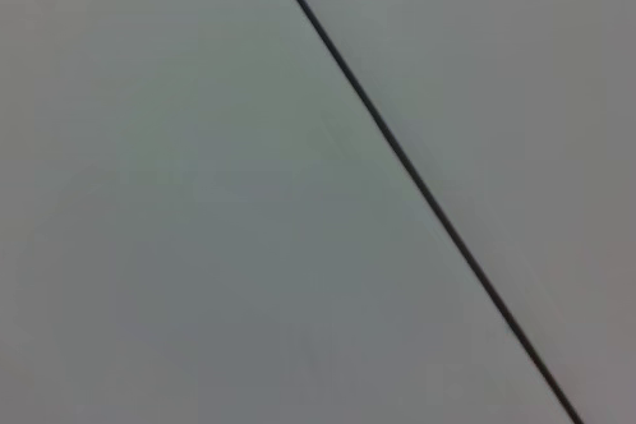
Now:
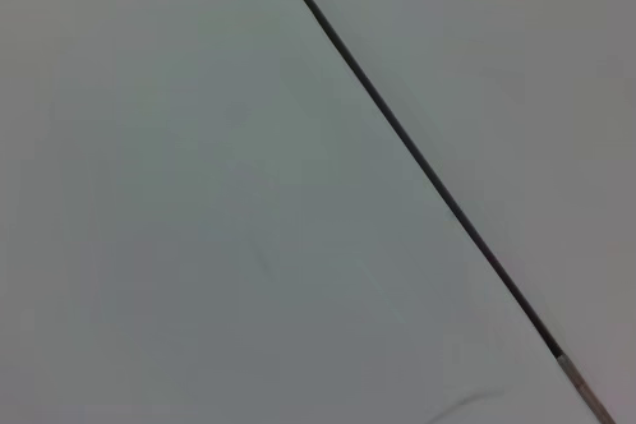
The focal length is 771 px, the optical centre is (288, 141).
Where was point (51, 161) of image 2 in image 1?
[108, 249]
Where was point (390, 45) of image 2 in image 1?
[448, 152]
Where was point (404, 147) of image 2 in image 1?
[459, 256]
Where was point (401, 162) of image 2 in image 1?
[456, 272]
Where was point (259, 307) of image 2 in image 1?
[306, 411]
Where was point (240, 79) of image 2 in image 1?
[297, 178]
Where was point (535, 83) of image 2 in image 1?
[596, 200]
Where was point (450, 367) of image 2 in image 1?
out of view
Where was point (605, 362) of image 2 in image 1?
out of view
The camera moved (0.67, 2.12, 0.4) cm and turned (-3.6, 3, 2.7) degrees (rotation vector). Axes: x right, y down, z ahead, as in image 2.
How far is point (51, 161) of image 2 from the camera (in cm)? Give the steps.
Same point in image 1: (108, 249)
Lens distortion: small
With the camera's turn undone = (108, 249) rotated by (3.6, -3, -2.7) degrees = (71, 210)
Disparity in y = 210 - 161 = 49 px
Pixels from centre = 210 - 141 = 69 px
Depth = (focal length * move down - pixels from centre * move ahead) / disparity = (771 * 2.12 - 69 * 0.4) / 49 = (1634.52 - 27.6) / 49 = 1606.92 / 49 = 32.8 cm
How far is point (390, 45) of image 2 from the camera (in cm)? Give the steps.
Same point in image 1: (448, 152)
Lens distortion: small
With the camera's turn undone = (448, 152) rotated by (3.6, -3, -2.7) degrees = (406, 97)
Disparity in y = 97 - 45 = 52 px
Pixels from centre = 97 - 141 = -44 px
Depth = (focal length * move down - pixels from centre * move ahead) / disparity = (771 * 2.12 - (-44) * 0.4) / 52 = (1634.52 - (-17.6)) / 52 = 1652.12 / 52 = 31.8 cm
